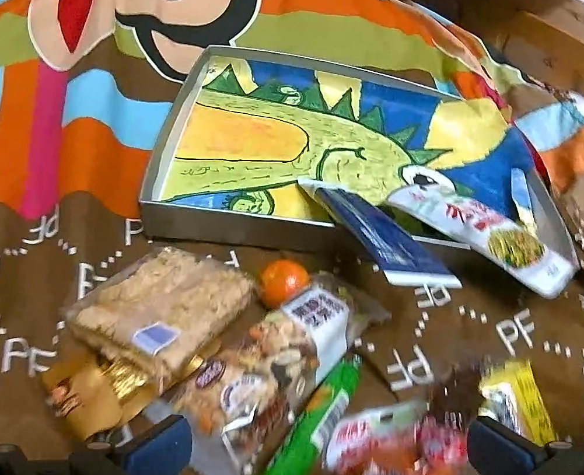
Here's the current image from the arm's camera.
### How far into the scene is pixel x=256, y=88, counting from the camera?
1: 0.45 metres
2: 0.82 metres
1

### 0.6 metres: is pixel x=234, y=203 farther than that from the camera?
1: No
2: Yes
1

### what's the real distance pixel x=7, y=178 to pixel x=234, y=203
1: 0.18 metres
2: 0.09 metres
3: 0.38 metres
1

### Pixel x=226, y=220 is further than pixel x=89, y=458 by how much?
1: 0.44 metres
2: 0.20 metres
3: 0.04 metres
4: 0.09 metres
2

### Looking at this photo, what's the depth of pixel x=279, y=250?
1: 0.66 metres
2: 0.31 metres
2

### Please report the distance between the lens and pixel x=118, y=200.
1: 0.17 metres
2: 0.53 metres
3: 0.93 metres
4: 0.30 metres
4

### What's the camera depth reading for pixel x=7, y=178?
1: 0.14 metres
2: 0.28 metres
2

